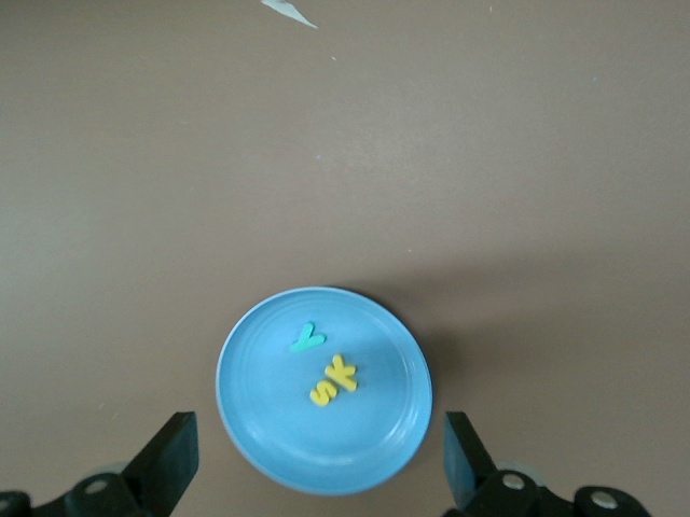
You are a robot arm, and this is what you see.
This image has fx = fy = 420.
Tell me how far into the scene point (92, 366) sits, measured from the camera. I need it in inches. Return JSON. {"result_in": 16.8}
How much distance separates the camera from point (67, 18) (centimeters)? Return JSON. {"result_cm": 38.2}
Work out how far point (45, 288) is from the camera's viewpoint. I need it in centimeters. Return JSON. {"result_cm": 42.2}
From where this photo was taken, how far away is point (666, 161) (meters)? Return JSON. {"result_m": 0.339}
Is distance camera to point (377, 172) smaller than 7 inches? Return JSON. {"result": false}
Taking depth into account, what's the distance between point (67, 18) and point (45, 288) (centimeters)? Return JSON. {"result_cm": 25.9}
